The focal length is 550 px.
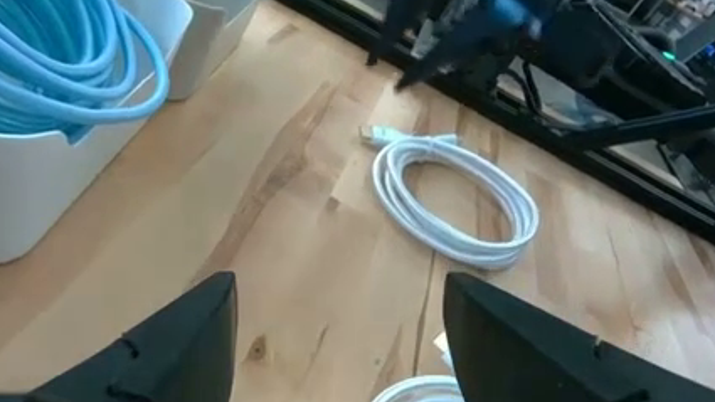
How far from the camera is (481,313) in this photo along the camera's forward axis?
0.300 feet

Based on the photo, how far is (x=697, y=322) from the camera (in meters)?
0.52

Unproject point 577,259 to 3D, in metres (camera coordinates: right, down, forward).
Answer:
(0.190, 0.052, 0.500)

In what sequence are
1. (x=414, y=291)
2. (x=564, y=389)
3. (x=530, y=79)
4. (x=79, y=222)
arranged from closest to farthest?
(x=564, y=389) < (x=79, y=222) < (x=414, y=291) < (x=530, y=79)

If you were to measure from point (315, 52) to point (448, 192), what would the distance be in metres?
0.21

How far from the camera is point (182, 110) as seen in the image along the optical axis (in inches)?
14.99

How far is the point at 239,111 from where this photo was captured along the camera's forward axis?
16.36 inches

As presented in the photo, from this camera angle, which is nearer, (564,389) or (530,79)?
(564,389)

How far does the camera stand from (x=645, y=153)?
2.440 ft

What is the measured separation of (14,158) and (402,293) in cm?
23.3

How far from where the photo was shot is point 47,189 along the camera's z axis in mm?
220

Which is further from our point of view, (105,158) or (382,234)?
(382,234)

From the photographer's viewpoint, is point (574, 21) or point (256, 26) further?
point (256, 26)

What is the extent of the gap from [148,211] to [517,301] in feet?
0.80

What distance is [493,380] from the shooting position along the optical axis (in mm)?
89

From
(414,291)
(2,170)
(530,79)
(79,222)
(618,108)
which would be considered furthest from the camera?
(618,108)

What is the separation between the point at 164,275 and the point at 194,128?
14.0 centimetres

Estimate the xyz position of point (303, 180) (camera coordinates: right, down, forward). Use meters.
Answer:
(-0.039, -0.014, 0.387)

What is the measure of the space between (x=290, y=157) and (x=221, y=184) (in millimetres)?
75

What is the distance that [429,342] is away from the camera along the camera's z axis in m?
0.32

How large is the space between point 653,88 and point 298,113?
0.72 metres

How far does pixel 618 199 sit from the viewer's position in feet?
2.19

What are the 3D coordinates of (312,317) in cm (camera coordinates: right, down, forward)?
(-2.5, 6.3, 29.3)
